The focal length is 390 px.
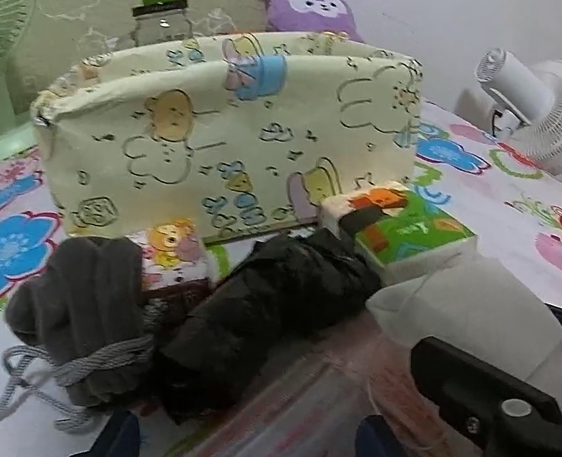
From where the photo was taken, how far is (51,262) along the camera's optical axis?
0.382 ft

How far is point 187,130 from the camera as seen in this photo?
0.544 feet

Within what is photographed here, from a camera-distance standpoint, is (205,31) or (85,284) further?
(205,31)

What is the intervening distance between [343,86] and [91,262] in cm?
13.6

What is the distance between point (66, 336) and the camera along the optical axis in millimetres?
110

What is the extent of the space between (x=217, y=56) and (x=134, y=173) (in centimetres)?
16.7

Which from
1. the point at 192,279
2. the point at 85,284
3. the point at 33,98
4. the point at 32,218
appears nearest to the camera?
the point at 85,284

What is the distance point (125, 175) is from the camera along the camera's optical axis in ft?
0.536

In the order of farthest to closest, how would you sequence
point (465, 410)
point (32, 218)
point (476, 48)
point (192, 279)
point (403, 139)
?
point (476, 48)
point (32, 218)
point (403, 139)
point (192, 279)
point (465, 410)

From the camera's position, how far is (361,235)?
0.576ft

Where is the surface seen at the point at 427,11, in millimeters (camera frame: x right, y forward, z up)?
(301, 666, 459)

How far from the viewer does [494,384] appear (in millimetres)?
78

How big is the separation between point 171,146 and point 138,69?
5.86 inches

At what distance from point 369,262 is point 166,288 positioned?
0.086 meters

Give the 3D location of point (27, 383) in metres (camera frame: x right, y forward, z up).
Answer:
(-0.102, 0.122, -0.057)

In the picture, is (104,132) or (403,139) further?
(403,139)

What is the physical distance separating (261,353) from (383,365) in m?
0.054

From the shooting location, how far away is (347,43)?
9.87 inches

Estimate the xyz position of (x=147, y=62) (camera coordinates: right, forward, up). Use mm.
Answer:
(-98, 270, 133)

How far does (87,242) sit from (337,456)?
0.113 metres

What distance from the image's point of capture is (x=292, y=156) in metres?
0.192

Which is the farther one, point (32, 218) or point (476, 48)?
point (476, 48)

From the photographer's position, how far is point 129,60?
265mm
